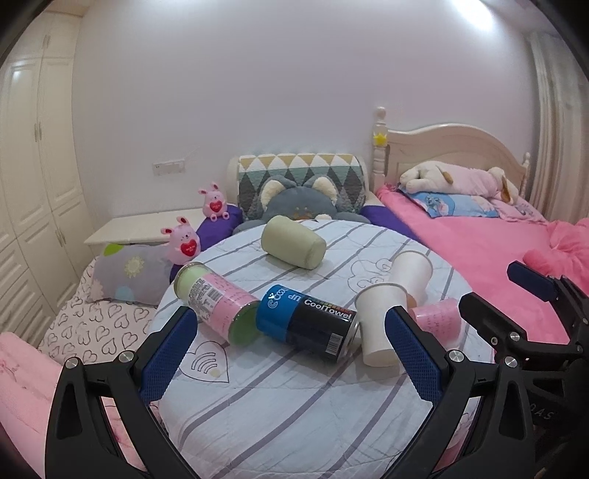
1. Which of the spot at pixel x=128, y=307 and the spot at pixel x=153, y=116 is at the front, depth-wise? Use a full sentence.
Looking at the spot at pixel x=128, y=307 and the spot at pixel x=153, y=116, the camera sits closer to the spot at pixel x=128, y=307.
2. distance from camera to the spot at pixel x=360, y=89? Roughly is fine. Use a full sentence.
The scene depth at the spot at pixel x=360, y=89 is 104 centimeters.
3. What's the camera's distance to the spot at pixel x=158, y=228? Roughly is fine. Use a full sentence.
Seen from the camera, the spot at pixel x=158, y=228 lies at a depth of 120 centimeters.
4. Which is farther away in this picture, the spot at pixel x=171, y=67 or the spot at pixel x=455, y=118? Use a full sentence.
As for the spot at pixel x=171, y=67 and the spot at pixel x=455, y=118, the farther away is the spot at pixel x=455, y=118.
